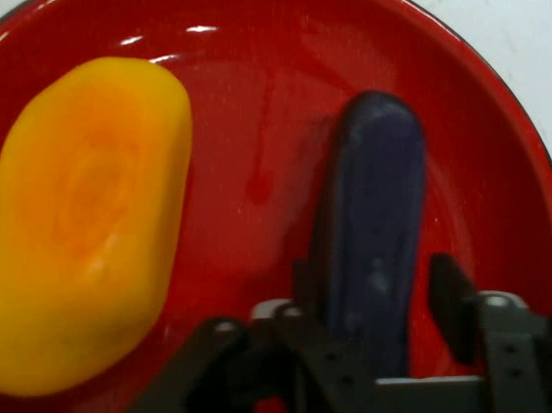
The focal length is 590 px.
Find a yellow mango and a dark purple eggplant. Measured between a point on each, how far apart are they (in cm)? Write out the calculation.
Yellow mango: at (82, 220), depth ≈ 18.5 cm
Dark purple eggplant: at (370, 238), depth ≈ 19.0 cm
Offset in the image plane ≈ 9.1 cm
Depth offset = 19.0 - 18.5 = 0.5 cm
Distance = √(offset in the image plane² + depth offset²) = √(9.1² + 0.5²) = 9.1 cm
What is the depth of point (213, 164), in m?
0.256
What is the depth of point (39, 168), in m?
0.190
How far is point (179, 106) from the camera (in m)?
0.213
